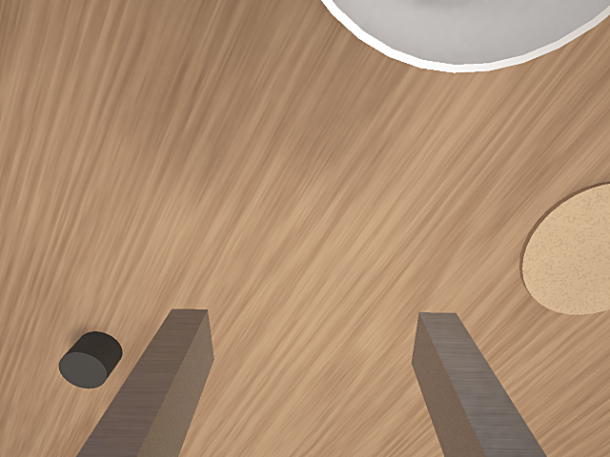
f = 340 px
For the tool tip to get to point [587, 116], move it 16.2 centimeters right, 6.9 centimeters up and 11.5 centimeters forward.
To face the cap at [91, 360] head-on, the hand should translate 16.1 centimeters left and 10.0 centimeters down.
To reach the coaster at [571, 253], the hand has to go right.
